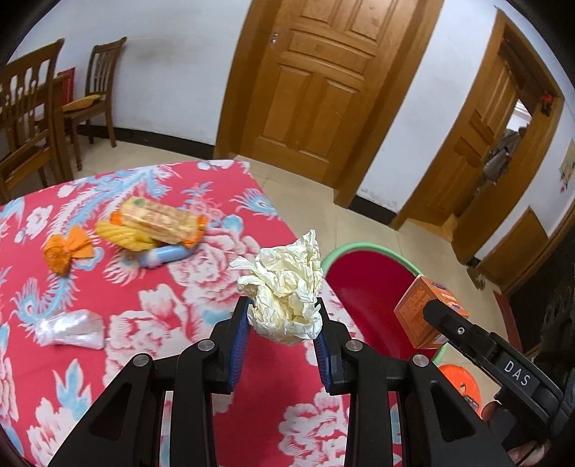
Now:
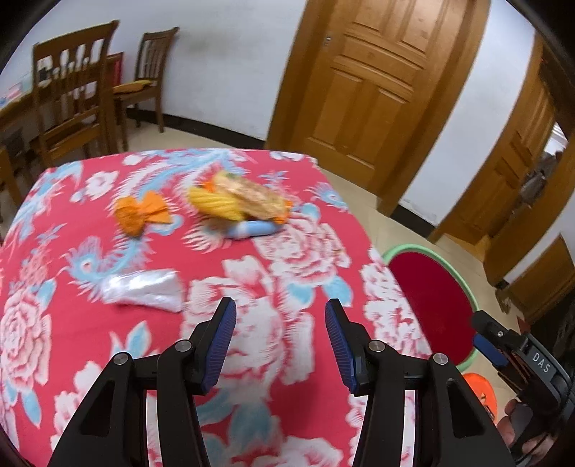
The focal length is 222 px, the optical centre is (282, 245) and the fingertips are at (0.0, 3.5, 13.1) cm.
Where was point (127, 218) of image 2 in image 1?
[53, 258]
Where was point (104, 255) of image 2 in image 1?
[41, 296]
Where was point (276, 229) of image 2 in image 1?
[189, 251]
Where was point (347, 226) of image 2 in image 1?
[273, 236]
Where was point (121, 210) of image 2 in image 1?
[49, 251]
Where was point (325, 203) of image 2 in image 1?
[252, 212]
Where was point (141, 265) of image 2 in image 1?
[69, 304]
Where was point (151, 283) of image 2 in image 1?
[71, 325]
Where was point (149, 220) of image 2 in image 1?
[74, 256]
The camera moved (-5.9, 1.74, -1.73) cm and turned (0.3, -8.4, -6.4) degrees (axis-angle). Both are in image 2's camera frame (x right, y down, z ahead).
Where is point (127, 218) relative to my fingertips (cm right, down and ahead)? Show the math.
In image 1: (53, 258)
Lens distortion: significant, but it mostly cancels in the depth
Corrected for the turn = (53, 258) rotated by (-0.3, 8.4, 6.4) degrees = (112, 237)
Disparity in y = 237 - 218 = 19 px
Pixels from centre = 237 - 245 = -8 px
Depth = (focal length * move down - pixels from centre * move ahead) / disparity = (222 * 1.74 - (-8) * (-1.73)) / 19 = (386.28 - 13.84) / 19 = 372.44 / 19 = 19.6 cm
Right of the camera: about -16.8 cm
Down from the camera: about -3.0 cm
From the fingertips = (right, down, depth) - fingertips = (-16.8, -3.0, 19.6) - (0.0, 3.5, 13.1) = (-16.8, -6.5, 6.5) cm
Between the fingers? no
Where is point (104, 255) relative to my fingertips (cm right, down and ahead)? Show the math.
In image 1: (41, 296)
Lens distortion: too large to triangulate
Depth: about 18.0 cm
Right of the camera: about -19.0 cm
Down from the camera: about 1.1 cm
From the fingertips = (right, down, depth) - fingertips = (-19.0, 1.1, 18.0) - (0.0, 3.5, 13.1) = (-19.0, -2.4, 4.9) cm
Between the fingers? no
